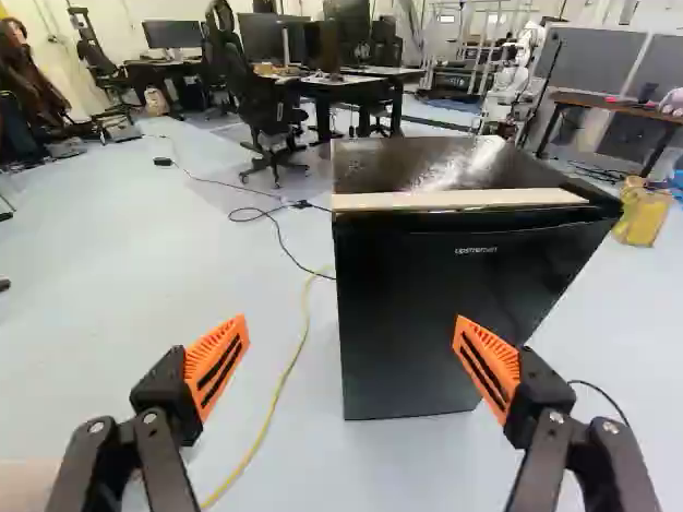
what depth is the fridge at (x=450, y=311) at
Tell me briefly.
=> Close to 0.52 m.
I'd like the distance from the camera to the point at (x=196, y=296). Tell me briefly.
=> Maybe 1.37 m.
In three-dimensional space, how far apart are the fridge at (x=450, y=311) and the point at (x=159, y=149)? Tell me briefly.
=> About 4.02 m apart.
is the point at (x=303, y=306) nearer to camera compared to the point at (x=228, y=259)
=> yep
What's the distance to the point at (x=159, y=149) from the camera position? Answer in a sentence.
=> I'd say 3.35 m.
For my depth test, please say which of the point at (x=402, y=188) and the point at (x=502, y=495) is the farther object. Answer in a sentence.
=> It would be the point at (x=502, y=495).
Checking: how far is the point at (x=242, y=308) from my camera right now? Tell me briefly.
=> 1.29 m, roughly.
